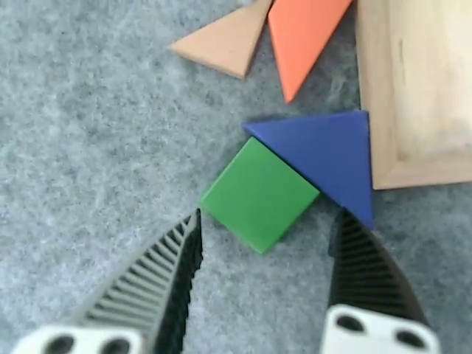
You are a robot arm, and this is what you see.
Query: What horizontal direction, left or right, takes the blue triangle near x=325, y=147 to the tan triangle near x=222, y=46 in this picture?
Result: left
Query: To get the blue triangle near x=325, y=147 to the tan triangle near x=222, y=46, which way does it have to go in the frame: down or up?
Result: up
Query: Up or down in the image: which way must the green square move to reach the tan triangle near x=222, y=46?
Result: up
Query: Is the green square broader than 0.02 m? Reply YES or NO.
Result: YES
